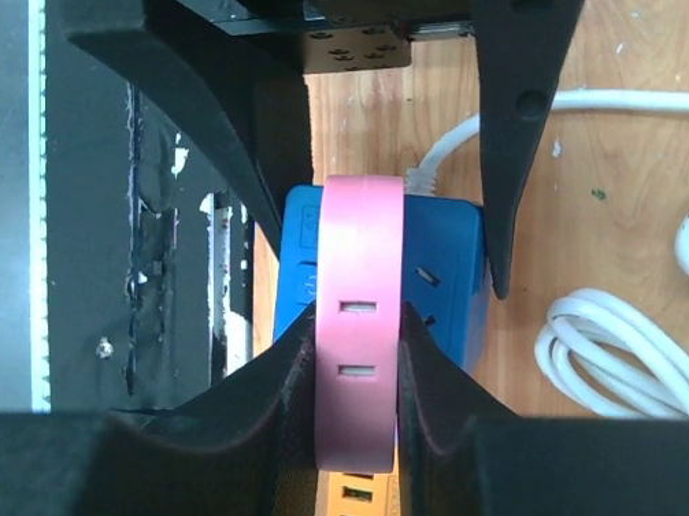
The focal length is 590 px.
Which sits in front relative to the camera, the surface at 458,404 or the surface at 530,45?
surface at 458,404
Depth to the surface at 229,259, please. Report lengths in cm. Just the number.
29.1
What's the distance between the surface at 530,45 and the surface at 551,22? Report lengths in cm. Just the number.
0.8
